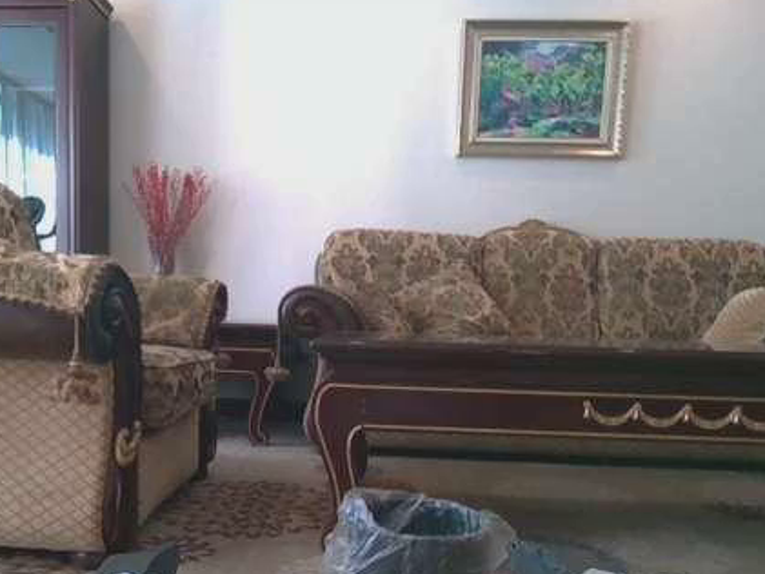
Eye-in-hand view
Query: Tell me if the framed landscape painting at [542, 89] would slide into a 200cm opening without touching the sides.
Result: Yes.
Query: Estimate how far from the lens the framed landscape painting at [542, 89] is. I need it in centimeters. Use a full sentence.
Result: From the lens, the framed landscape painting at [542, 89] is about 346.8cm away.
